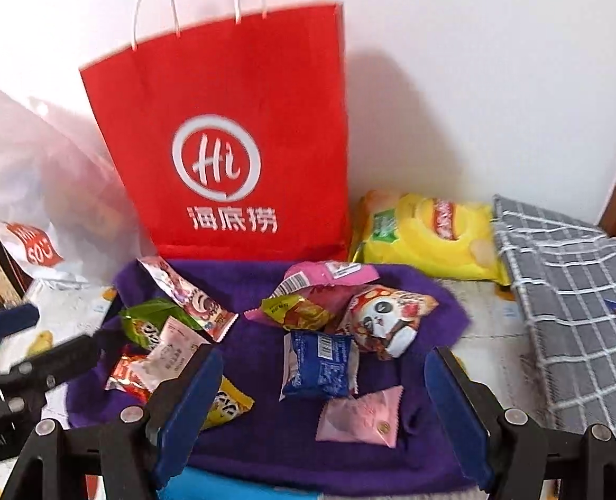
Query: Please tell me the depth of the yellow chip bag at (429, 233) as seen from the camera.
Result: 341 mm
Query: Give the depth of the pale pink packet at (362, 415) relative to the camera.
Result: 225 mm
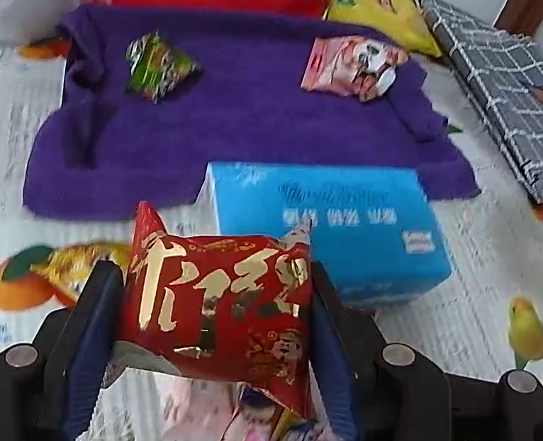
Query: Please tell me the depth of the spot at pixel (207, 98) as seen from the camera.
Result: 368 mm
Query: Give the depth of the yellow packet at (73, 264) relative to the camera.
Result: 259 mm
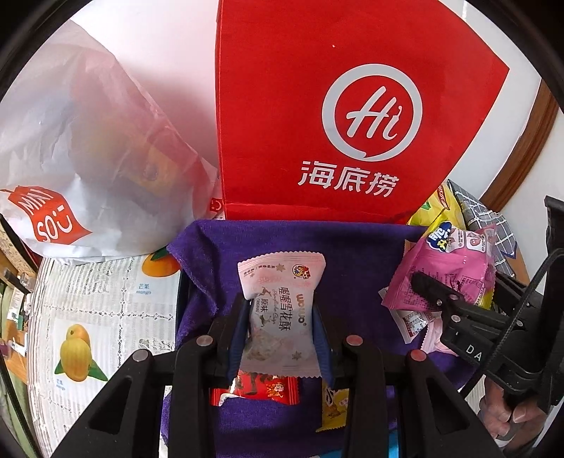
Query: Please tell me the depth of the spot at pixel (209, 168) as seen from the camera.
Result: 243 mm
Query: Give the depth of the upright red bag at (335, 105) relative to the camera.
Result: 121 mm
